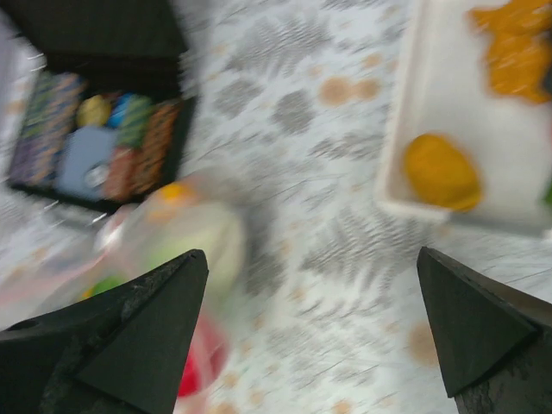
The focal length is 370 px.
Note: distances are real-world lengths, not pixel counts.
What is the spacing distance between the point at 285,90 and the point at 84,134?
30.8 centimetres

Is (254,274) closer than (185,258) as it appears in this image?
No

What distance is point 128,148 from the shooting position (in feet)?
1.711

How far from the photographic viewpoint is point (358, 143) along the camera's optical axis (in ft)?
1.451

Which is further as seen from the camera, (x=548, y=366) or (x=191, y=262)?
(x=191, y=262)

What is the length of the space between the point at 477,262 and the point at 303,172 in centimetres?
22.4

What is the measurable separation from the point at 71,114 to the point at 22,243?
222 mm

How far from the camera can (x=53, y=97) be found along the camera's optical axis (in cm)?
59.1

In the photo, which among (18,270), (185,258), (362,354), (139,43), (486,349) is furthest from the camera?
(18,270)

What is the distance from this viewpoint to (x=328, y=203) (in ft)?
1.456

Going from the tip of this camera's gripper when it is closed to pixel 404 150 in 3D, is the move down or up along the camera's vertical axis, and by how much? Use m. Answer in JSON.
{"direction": "up", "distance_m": 0.080}

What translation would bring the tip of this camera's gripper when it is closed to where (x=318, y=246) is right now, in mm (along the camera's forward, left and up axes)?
(291, -37, -27)

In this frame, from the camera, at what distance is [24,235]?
2.069 ft

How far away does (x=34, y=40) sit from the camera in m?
0.611

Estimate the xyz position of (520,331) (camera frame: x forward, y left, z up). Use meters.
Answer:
(0.070, -0.049, -0.025)

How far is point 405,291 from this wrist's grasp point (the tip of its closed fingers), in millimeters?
285

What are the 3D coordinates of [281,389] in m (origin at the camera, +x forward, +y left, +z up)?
(0.428, -0.007, -0.211)

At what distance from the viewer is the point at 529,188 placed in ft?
1.180

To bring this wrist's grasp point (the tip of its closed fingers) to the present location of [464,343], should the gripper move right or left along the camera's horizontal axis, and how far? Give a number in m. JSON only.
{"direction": "right", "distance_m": 0.038}

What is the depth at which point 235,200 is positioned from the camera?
1.620 ft

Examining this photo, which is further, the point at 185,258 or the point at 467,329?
the point at 185,258

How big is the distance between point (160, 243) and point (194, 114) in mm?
222

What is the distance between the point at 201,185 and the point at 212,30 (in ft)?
0.764

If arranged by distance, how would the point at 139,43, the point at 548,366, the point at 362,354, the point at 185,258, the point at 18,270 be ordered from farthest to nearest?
the point at 18,270 > the point at 139,43 > the point at 362,354 > the point at 185,258 > the point at 548,366

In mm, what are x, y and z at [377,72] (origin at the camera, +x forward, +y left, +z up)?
(448, -125, 166)

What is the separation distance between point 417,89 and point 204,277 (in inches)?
14.39

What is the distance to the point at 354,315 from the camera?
1.346 ft
